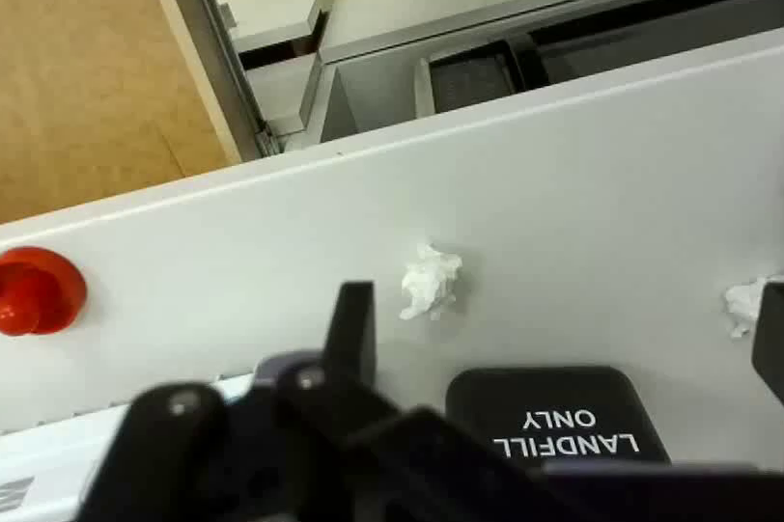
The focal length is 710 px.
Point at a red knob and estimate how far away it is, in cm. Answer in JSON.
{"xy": [32, 284], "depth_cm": 55.0}
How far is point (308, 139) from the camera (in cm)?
72.2
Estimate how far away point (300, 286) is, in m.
0.594
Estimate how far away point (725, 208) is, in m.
0.584
